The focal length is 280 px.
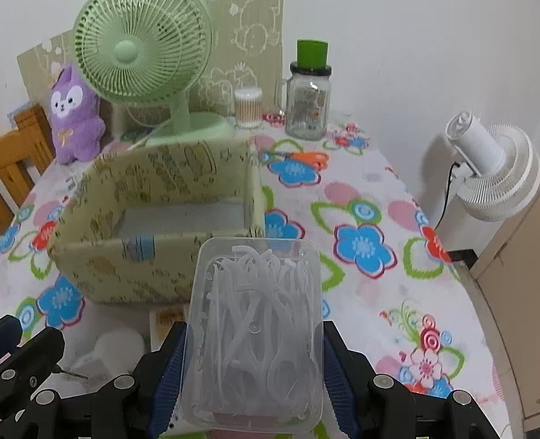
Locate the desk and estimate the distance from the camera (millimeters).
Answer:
(368, 200), 386 millimeters

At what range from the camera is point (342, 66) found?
0.546 metres

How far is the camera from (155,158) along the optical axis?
0.306 metres

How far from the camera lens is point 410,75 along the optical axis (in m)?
0.561

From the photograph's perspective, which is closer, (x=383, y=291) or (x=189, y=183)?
(x=383, y=291)

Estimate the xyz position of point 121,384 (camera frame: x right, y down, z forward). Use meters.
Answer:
(-0.045, 0.049, 0.065)

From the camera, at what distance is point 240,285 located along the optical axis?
0.432 ft

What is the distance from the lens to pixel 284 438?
0.569 ft

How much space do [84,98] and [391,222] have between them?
23.06 inches

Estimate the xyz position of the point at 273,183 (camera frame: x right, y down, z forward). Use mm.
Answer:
(5, -53, 407)

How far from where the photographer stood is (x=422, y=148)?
2.357 ft

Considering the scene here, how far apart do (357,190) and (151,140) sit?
384mm

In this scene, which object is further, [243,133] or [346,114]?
[346,114]

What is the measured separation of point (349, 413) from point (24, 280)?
0.424m

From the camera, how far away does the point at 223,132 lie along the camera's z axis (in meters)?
0.502

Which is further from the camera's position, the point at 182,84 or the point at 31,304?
the point at 182,84

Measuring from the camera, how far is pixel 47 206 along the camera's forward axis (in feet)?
1.263

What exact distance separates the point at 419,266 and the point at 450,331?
0.090 meters
